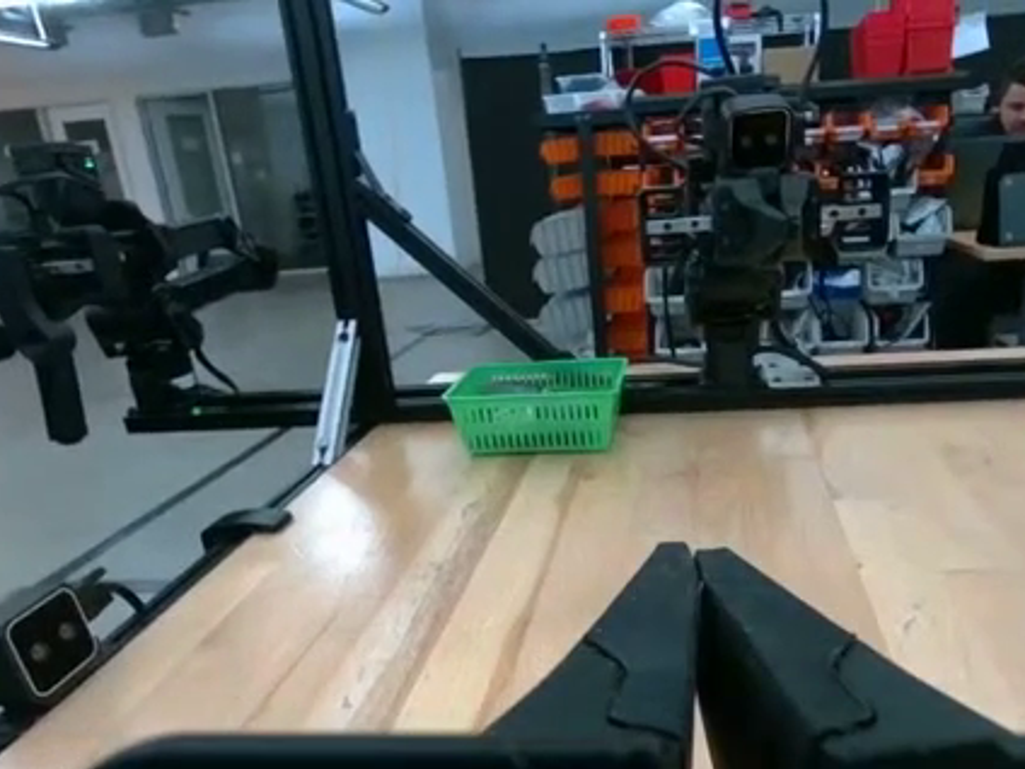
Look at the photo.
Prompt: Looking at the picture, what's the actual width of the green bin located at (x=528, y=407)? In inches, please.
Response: 5.6 inches

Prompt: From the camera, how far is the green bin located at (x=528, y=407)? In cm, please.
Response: Around 67.0 centimetres.

